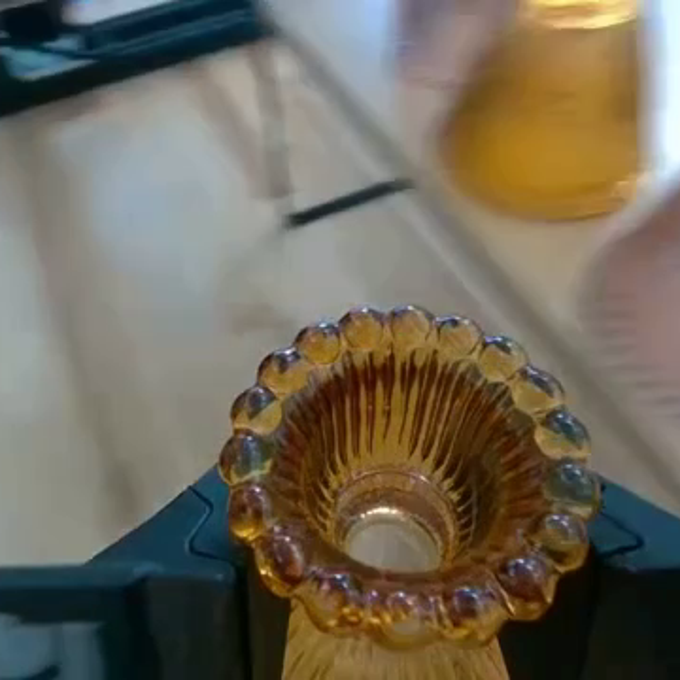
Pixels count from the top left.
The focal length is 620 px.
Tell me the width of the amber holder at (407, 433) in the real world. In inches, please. approximately 1.5 inches
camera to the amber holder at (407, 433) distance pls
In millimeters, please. approximately 83 millimeters
